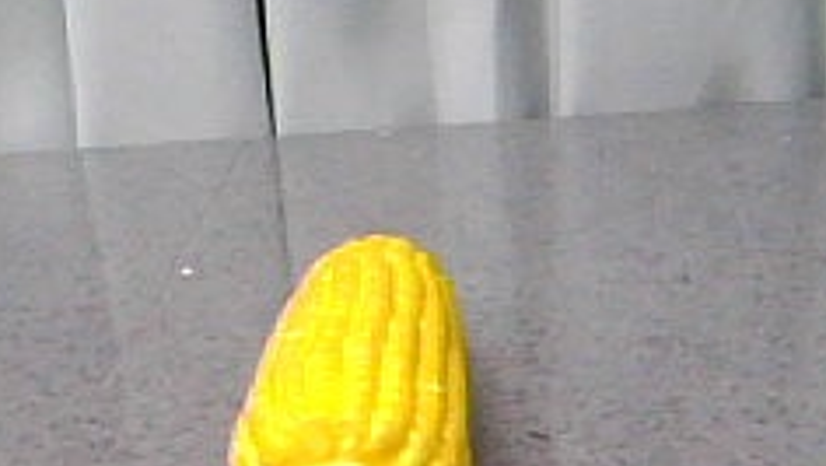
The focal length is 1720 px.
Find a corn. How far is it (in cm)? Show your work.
Position in the image: (351, 453)
Edges: (239, 413), (470, 413)
Size in pixels = 470 - 239 = 231 px
Real size ≈ 5.0 cm
Depth = focal length · real size / size in pixels = 1720 · 5.0 / 231 = 37.2 cm
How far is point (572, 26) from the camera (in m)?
0.755
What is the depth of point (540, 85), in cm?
77.9
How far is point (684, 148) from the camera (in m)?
0.696
